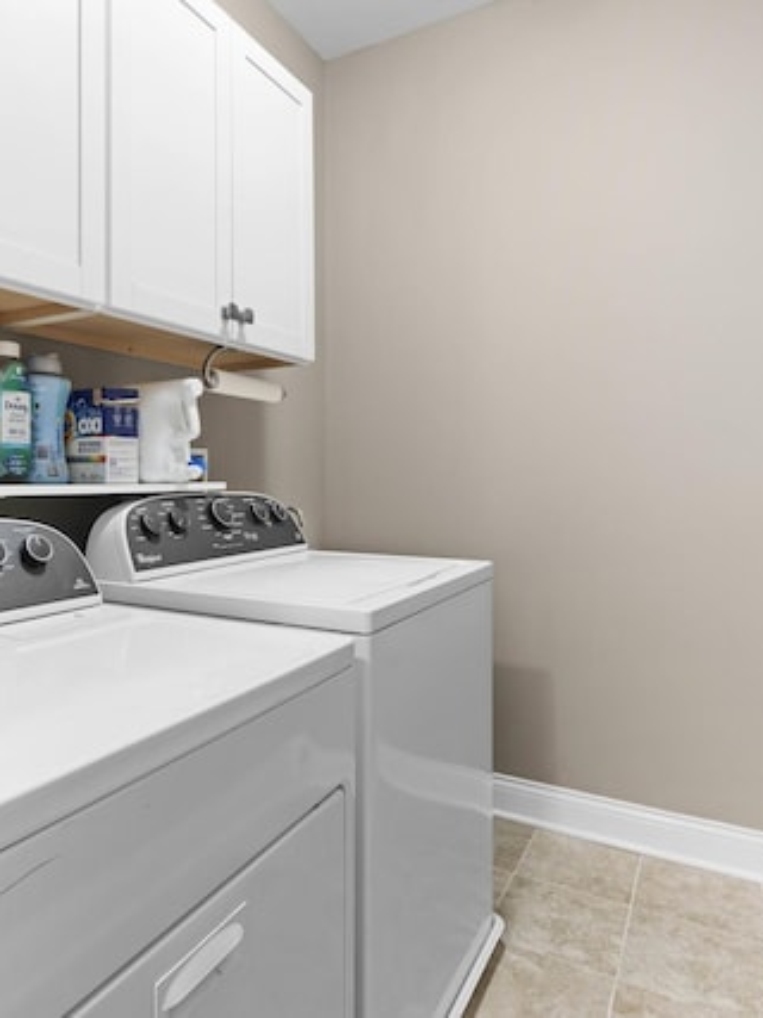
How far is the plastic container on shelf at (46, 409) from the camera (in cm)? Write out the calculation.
Opposite edges: (49, 352), (49, 483)
True size ≈ 26.4 cm
Size in pixels = 483 − 352 = 131 px
Focal length ≈ 720 px
Depth = focal length × true size / size in pixels = 720 × 26.4 / 131 = 145.1 cm
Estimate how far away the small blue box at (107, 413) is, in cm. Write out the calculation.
Opposite edges: (67, 413), (139, 413)
True size ≈ 15.5 cm
Size in pixels = 139 − 67 = 72 px
Depth = focal length × true size / size in pixels = 720 × 15.5 / 72 = 155.0 cm
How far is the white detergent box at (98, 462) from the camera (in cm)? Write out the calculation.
Opposite edges: (67, 459), (139, 459)
True size ≈ 15.4 cm
Size in pixels = 139 − 67 = 72 px
Depth = focal length × true size / size in pixels = 720 × 15.4 / 72 = 154.0 cm
